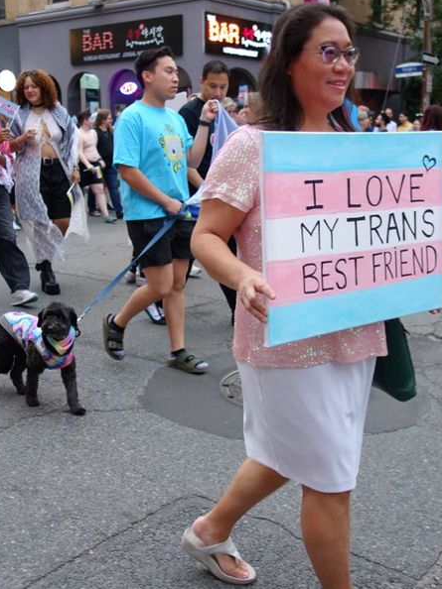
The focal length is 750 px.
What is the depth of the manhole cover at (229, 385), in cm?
437.5
